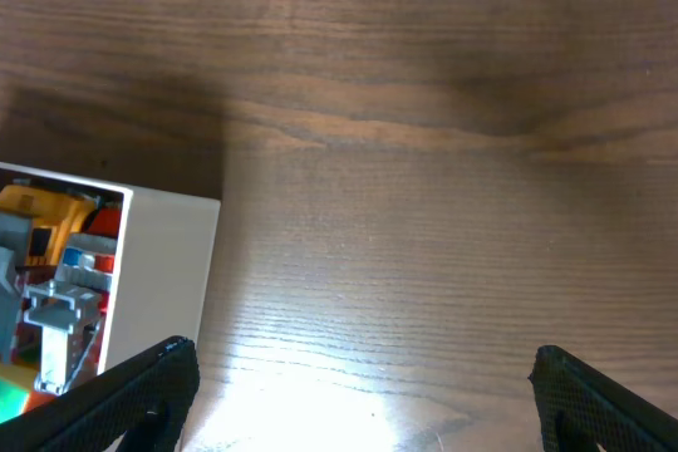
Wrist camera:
In this image, is the green block located at [6, 399] less than 40 cm from the tips of the fingers? Yes or no?
=> yes
